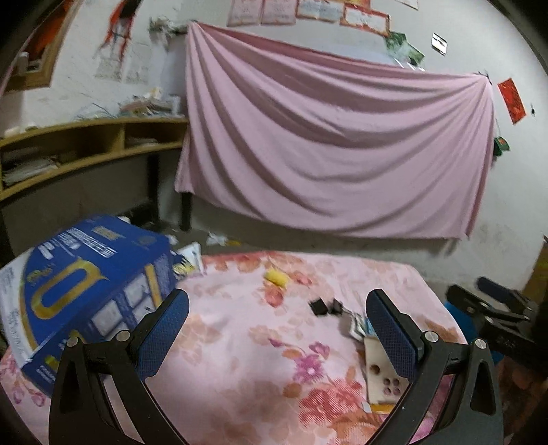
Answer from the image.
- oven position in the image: No oven visible.
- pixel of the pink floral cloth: 239,342
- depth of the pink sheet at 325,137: 92.9cm.
